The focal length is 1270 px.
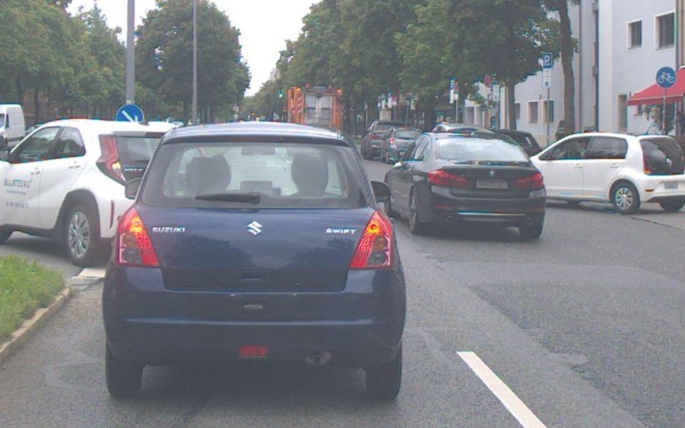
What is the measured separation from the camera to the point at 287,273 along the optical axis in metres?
6.71

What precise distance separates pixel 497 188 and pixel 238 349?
1061 cm

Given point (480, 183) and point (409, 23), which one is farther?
point (409, 23)

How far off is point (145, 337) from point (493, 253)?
31.6 ft

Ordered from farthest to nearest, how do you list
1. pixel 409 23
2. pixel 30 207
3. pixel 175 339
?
pixel 409 23 > pixel 30 207 > pixel 175 339

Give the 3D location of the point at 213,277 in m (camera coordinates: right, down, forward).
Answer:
(-0.68, 0.32, 6.69)

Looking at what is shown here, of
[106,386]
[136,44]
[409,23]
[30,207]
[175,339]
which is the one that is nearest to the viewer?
[175,339]

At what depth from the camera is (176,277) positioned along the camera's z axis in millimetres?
6733

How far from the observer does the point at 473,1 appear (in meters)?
39.9

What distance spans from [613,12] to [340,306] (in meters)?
51.8

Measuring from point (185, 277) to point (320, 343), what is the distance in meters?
0.79

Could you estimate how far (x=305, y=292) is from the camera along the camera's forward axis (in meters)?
6.67

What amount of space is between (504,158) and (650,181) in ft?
23.6

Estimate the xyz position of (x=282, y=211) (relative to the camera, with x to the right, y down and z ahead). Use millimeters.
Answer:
(-318, -14, 6754)

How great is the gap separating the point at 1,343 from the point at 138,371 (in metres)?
1.68

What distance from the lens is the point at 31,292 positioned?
9.59 meters

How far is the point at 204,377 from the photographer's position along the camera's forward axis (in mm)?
6930

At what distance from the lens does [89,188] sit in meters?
13.2

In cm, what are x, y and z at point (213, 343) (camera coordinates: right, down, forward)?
(-68, 64, 663)

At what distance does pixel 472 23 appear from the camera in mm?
40483

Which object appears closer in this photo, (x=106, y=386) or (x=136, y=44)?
(x=106, y=386)

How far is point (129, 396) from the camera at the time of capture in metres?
6.67

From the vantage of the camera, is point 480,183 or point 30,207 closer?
point 30,207
